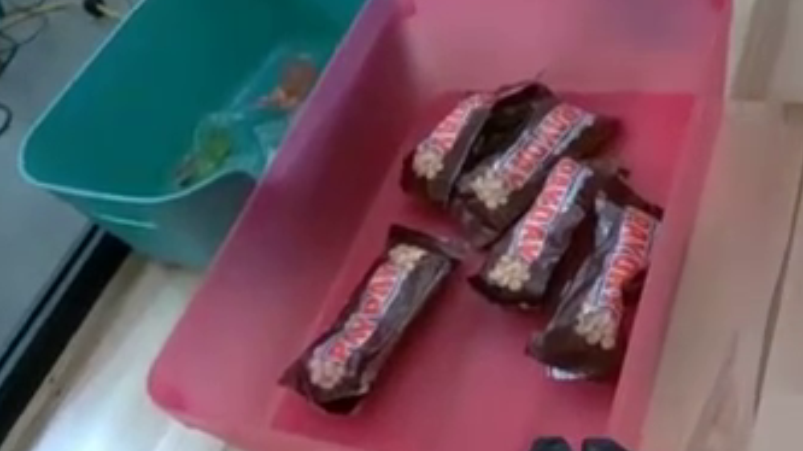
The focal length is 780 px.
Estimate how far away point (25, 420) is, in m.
0.406
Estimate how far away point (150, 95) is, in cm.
45.0
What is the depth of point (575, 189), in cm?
34.8
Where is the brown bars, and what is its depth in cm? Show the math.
Pixel: (536, 220)
Opposite edges: (499, 303), (599, 170)
Apparent span = sqrt((599 - 499)^2 + (303 - 170)^2) = 166 px
Actual span: about 7.7 cm
Depth = focal length * actual span / apparent span = 780 * 7.7 / 166 = 36.2 cm
